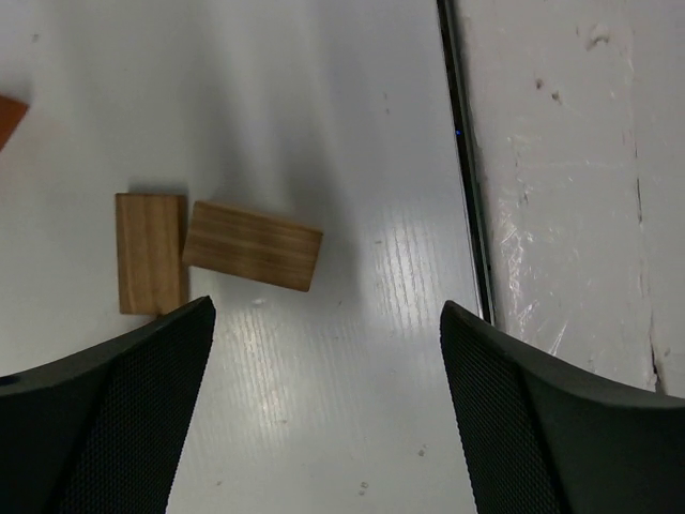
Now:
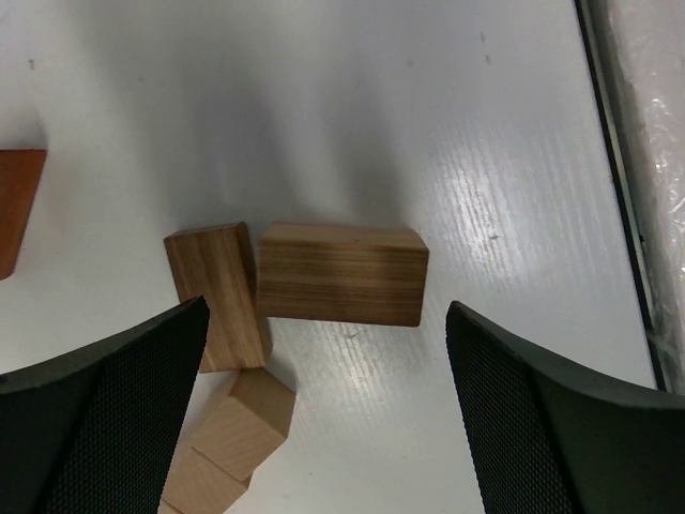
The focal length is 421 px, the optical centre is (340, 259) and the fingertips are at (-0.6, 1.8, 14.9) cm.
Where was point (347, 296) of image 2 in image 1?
[256, 258]
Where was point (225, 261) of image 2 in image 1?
[163, 220]
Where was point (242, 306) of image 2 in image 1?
[170, 260]
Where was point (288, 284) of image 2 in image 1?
[211, 241]
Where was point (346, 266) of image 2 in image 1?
[258, 234]
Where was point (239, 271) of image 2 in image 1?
[173, 230]
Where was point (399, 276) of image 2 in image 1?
[298, 249]
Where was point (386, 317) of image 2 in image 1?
[284, 280]
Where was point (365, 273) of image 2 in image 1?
[272, 242]
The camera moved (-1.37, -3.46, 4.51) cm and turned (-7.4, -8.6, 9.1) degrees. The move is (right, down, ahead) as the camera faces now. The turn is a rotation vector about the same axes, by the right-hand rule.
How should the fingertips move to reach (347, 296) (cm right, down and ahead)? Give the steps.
Same point in image 1: (256, 258)
Lens distortion: small
With the camera's turn undone = (256, 258) rotated by (7.4, 8.6, -9.1) degrees = (316, 212)
Shift in y = 212 - 296 = -84 px
Pixels from centre = 212 - 259 = -47 px
Depth = (focal length · move down - pixels from centre · move ahead) / shift = (421 · (-3.46) - (-47) · 4.51) / (-84) = (-1456.66 - (-211.97)) / (-84) = -1244.69 / (-84) = 14.8 cm
Right of the camera = (x - centre x) · depth / focal length = (347 - 340) · 14.8 / 421 = 0.2 cm
Down from the camera = (y - centre y) · depth / focal length = (296 - 259) · 14.8 / 421 = 1.3 cm
Offset = (right, down, depth) - fingertips = (0.2, 1.3, 14.8) - (-0.6, 1.8, 14.9) = (0.8, -0.5, -0.1) cm
Between the fingers? yes
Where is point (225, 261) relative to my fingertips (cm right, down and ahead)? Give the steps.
Same point in image 1: (163, 220)
Lens distortion: small
With the camera's turn undone = (163, 220) rotated by (7.4, 8.6, -9.1) degrees = (223, 191)
Shift in y = 191 - 261 = -70 px
Pixels from centre = 191 - 259 = -68 px
Depth = (focal length · move down - pixels from centre · move ahead) / shift = (421 · (-3.46) - (-68) · 4.51) / (-70) = (-1456.66 - (-306.68)) / (-70) = -1149.98 / (-70) = 16.4 cm
Right of the camera = (x - centre x) · depth / focal length = (225 - 340) · 16.4 / 421 = -4.5 cm
Down from the camera = (y - centre y) · depth / focal length = (261 - 259) · 16.4 / 421 = 0.1 cm
Offset = (right, down, depth) - fingertips = (-4.5, 0.1, 16.4) - (-0.6, 1.8, 14.9) = (-3.9, -1.7, 1.5) cm
Between the fingers? no
